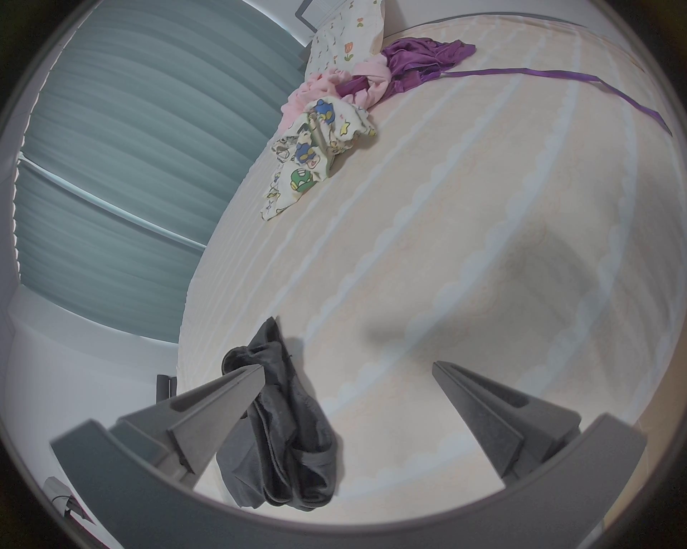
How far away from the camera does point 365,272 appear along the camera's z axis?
0.557ft

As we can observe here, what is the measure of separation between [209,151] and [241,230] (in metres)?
1.104

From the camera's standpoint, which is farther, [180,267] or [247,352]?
[180,267]

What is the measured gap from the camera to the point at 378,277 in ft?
0.523

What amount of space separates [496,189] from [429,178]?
0.205 feet

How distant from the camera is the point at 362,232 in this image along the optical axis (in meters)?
0.188

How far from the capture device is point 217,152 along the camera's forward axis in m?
1.033

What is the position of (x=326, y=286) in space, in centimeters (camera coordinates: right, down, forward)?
(-1.8, 1.2, 19.8)

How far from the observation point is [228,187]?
1233mm

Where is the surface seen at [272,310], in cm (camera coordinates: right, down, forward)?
(-10.2, 5.1, 25.3)

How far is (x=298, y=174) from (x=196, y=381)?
0.664m

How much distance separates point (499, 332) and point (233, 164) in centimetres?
165.0

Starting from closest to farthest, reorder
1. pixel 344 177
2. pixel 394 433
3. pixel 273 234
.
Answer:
pixel 394 433 → pixel 344 177 → pixel 273 234

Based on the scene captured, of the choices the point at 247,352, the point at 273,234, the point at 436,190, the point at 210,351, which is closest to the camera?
the point at 436,190

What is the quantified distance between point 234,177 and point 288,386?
156.8 cm

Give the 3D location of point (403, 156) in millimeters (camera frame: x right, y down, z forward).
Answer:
(68, -135, 185)

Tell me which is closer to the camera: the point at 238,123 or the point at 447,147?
the point at 447,147

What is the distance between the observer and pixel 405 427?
10.3cm

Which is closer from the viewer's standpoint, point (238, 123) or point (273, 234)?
point (273, 234)

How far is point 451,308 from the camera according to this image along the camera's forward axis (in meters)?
0.113

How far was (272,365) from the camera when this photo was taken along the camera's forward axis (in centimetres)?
17.1

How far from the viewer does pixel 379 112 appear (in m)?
0.251

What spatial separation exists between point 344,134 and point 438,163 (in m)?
0.128
